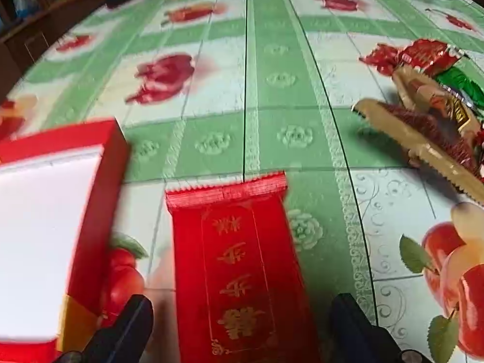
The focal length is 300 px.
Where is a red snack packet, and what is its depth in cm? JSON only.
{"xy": [245, 328], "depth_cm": 10.9}
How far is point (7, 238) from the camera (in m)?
0.156
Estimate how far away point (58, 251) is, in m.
0.149
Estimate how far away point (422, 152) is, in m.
0.127
